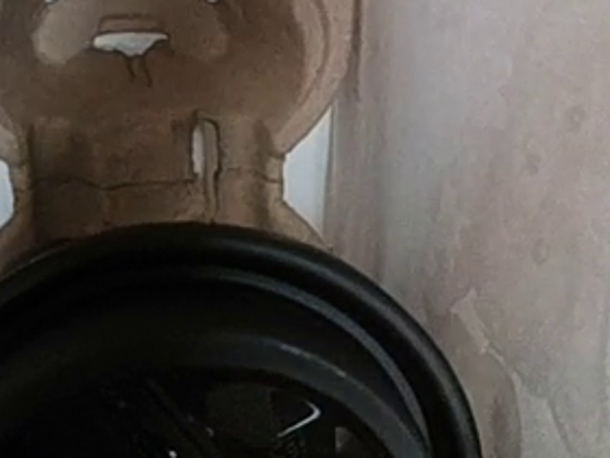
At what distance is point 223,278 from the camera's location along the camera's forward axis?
91 millimetres

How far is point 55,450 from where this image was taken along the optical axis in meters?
0.081

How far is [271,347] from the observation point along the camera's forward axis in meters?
0.082

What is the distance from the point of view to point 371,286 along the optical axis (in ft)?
0.312

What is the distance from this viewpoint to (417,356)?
0.314ft

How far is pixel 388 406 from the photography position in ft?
0.278

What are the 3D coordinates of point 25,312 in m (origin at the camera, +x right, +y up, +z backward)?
(-0.034, -0.011, -0.087)

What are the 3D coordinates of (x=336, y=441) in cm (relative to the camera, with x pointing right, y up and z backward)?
(0.4, -2.5, -8.5)

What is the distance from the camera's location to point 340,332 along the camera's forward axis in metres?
0.091

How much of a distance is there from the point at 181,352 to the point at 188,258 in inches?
0.55

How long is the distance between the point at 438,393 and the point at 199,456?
0.033 m

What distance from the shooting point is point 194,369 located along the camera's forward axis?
81mm

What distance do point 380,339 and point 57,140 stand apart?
8.7 cm

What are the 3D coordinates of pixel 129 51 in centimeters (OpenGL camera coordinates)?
(-3.7, 3.8, -15.2)

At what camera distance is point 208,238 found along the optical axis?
90 millimetres

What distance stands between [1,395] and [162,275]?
2.4 centimetres

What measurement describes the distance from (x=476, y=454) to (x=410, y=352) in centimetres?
1.9
